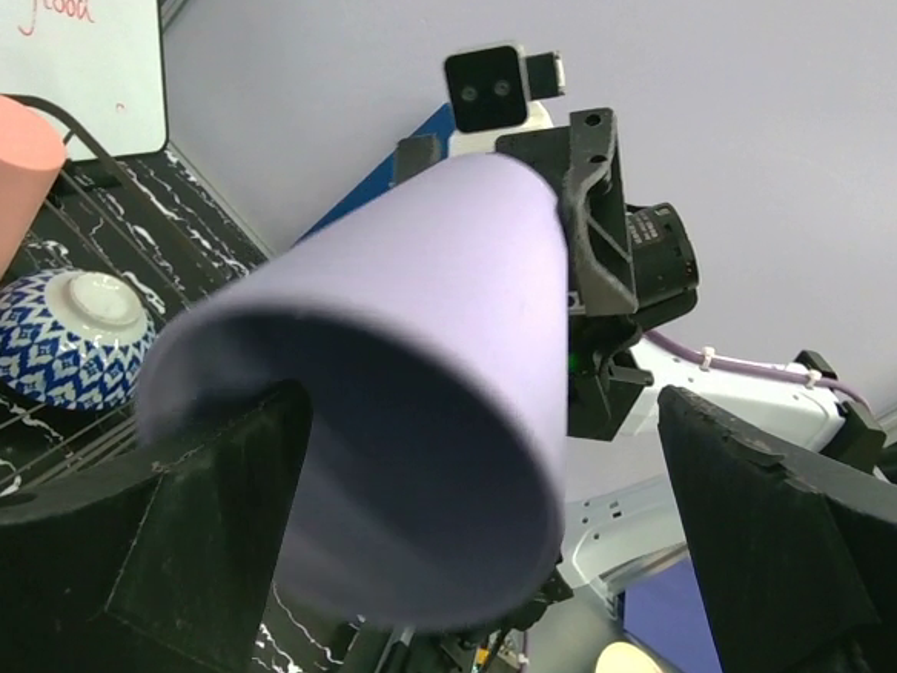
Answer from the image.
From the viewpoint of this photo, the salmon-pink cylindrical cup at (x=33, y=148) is 362 mm away.
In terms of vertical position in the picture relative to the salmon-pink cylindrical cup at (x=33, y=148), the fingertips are further down.
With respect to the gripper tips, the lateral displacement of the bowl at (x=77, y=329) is 282 mm left.
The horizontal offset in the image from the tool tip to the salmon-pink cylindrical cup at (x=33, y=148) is 281 mm left.
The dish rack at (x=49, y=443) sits 412 mm from the gripper's fingertips.
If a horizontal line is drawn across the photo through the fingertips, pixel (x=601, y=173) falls above it.
